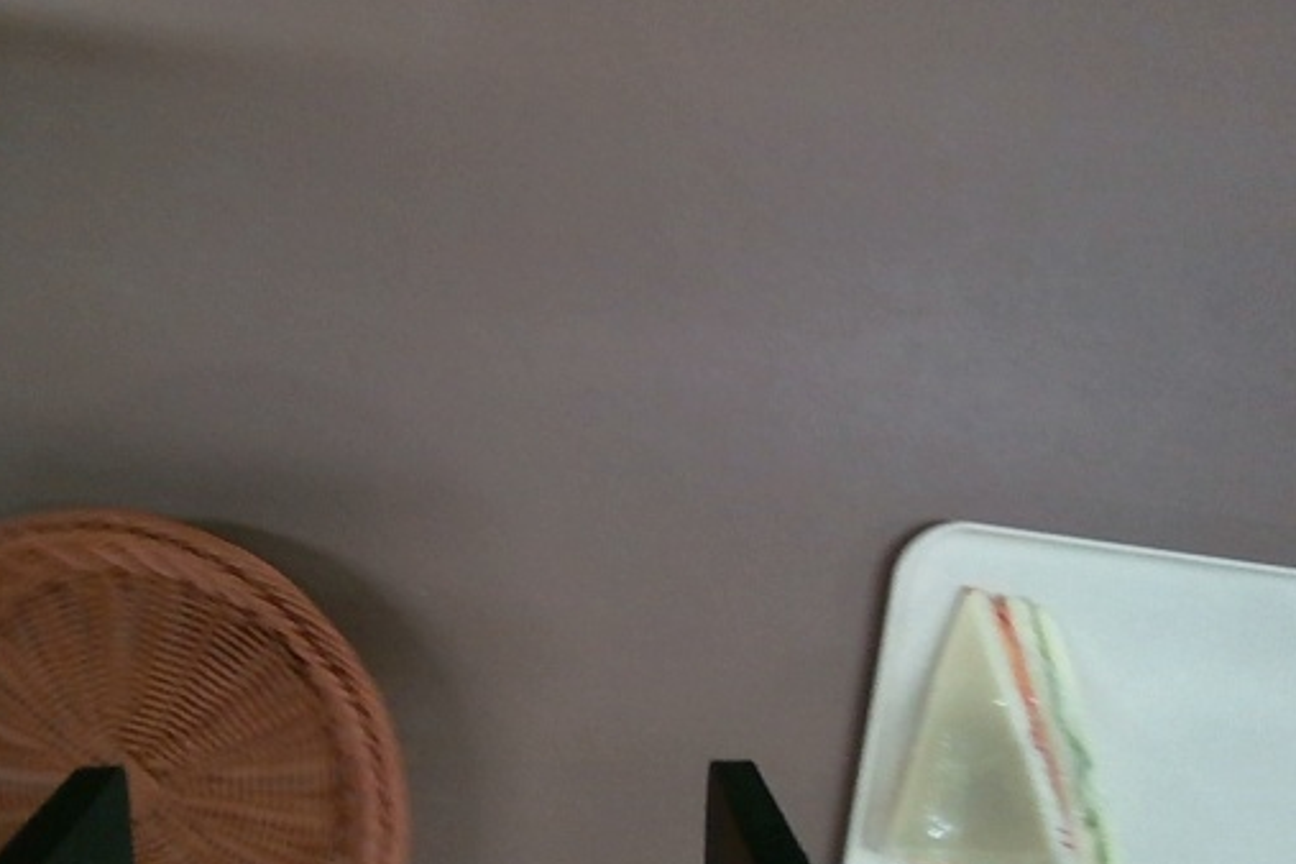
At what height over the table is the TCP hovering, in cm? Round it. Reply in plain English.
To bring its tips level with the table, the hand must descend 34 cm.
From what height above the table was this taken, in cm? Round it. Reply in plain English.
The lens's height over the table is 50 cm.
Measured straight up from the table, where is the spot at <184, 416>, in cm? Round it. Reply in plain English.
Measured up from the table, the spot at <184, 416> is at 0 cm.
